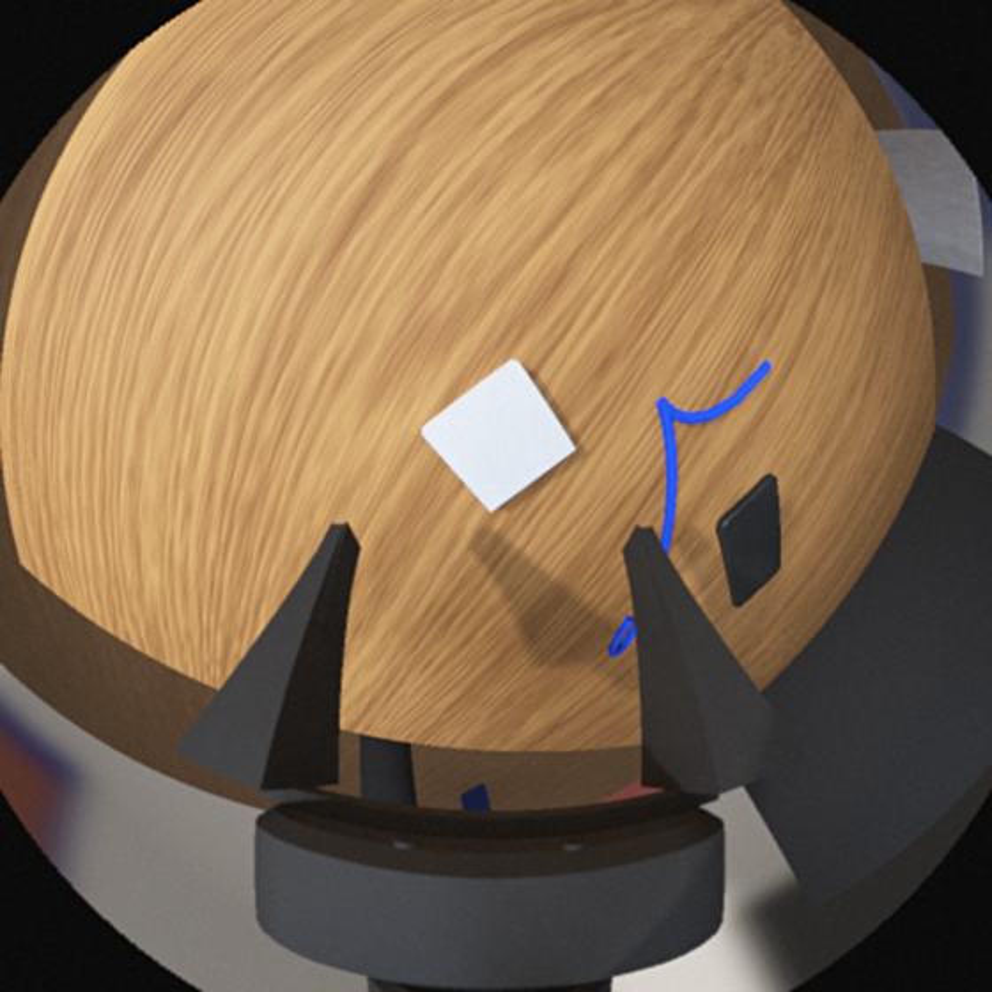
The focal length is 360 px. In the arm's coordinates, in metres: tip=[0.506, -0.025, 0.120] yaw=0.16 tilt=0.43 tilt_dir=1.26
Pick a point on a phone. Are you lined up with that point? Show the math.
Phone: at (751, 541)
Going straight down, the gripper lands at: (469, 478)
Error right in the picture ≈ 0.227 m
Error up in the picture ≈ -0.073 m
Picture right, in the arm's axes = (cos(yaw), sin(yaw)) = (cos(0.16), sin(0.16)) = (0.987, 0.159)
Picture up, in the arm's axes = (-sin(yaw), cos(yaw)) = (-0.159, 0.987)
Move = error right × picture right + error up × picture up = 0.227 × (0.987, 0.159) + (-0.073) × (-0.159, 0.987) = (0.236, -0.036) m
New position = tip + move = (0.506, -0.025) + (0.236, -0.036) = (0.742, -0.061) m
Length of the move = √(0.236² + (-0.036)²) = 0.239 m
Lined up (within 0.02 m)? 0.239 ≥ 0.02, so no
